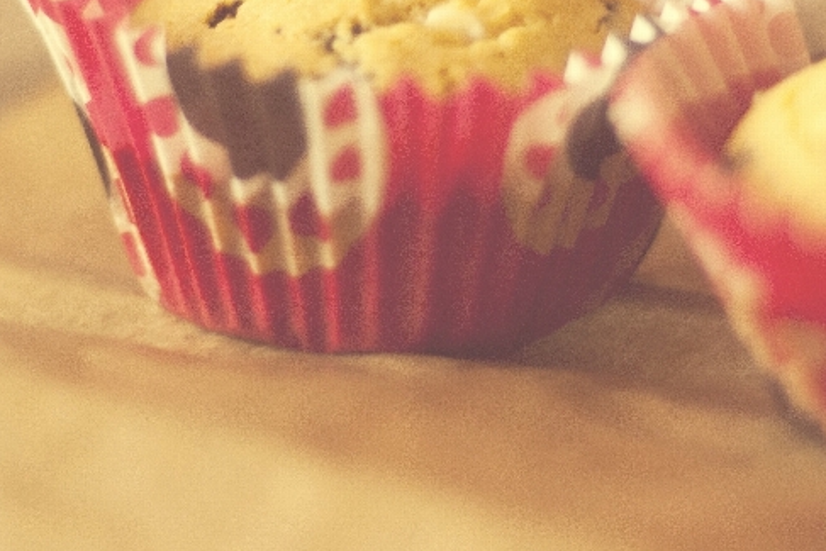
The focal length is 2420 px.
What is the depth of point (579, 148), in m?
0.201
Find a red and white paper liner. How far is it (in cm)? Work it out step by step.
Location: (338, 144)
Edges: (53, 56), (630, 165)
Span in pixels = sqrt((630 - 53)^2 + (165 - 56)^2) = 587 px
Physical span: about 5.1 cm
Distance from the camera = focal length * physical span / span in pixels = 2420 * 5.1 / 587 = 21.0 cm
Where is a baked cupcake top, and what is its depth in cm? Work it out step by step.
Location: (390, 12)
Edges: (136, 7), (640, 7)
Span in pixels = 640 - 136 = 504 px
Physical span: about 4.5 cm
Distance from the camera = focal length * physical span / span in pixels = 2420 * 4.5 / 504 = 21.6 cm
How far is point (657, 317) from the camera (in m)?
0.222
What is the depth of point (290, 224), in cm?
20.6
